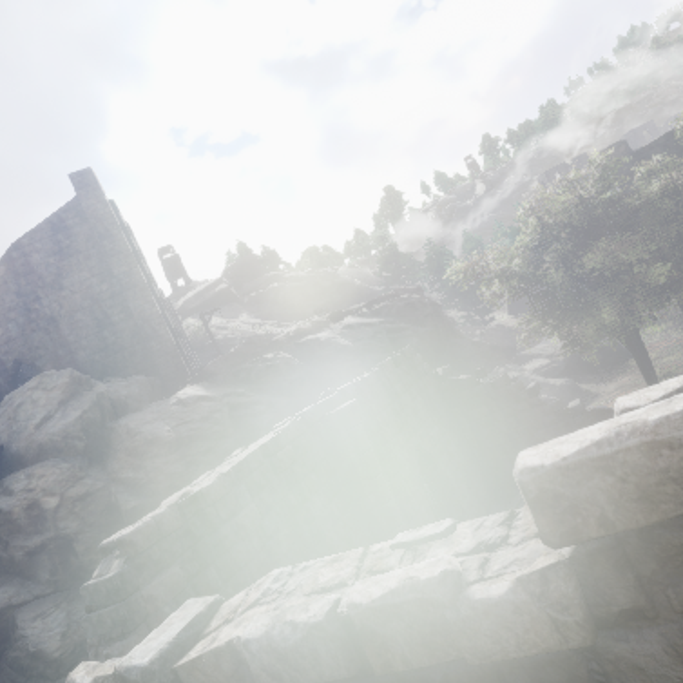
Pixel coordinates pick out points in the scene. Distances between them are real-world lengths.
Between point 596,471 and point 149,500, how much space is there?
2192 centimetres

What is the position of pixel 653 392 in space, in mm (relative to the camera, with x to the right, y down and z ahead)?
(1512, 249, 2903)

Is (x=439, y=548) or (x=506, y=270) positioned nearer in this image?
(x=439, y=548)

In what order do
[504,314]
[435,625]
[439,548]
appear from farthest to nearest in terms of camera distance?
1. [504,314]
2. [439,548]
3. [435,625]

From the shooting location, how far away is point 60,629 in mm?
18703

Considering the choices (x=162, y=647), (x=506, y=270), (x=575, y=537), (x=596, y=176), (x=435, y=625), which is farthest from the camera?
(x=506, y=270)

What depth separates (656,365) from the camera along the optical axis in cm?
3167

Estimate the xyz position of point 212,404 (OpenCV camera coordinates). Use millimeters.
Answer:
(-5568, 2741, 24684)

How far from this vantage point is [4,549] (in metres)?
20.3

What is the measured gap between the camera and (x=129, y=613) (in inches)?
314

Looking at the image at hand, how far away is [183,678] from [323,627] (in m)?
1.31

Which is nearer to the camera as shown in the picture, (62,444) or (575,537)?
(575,537)

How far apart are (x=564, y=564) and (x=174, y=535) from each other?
7.74m

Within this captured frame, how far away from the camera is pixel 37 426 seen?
77.7 ft

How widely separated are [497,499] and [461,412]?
350 cm

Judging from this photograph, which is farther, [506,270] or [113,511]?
[506,270]

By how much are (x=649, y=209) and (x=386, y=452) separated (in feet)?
51.3

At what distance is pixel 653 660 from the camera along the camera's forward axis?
2.65 m

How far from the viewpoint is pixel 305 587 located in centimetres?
370

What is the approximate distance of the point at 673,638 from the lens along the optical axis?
2.60 meters

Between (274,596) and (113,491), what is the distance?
2025cm

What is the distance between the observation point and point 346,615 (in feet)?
10.6

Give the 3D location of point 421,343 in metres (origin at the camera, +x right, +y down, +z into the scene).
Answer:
(4.44, 0.13, 33.11)
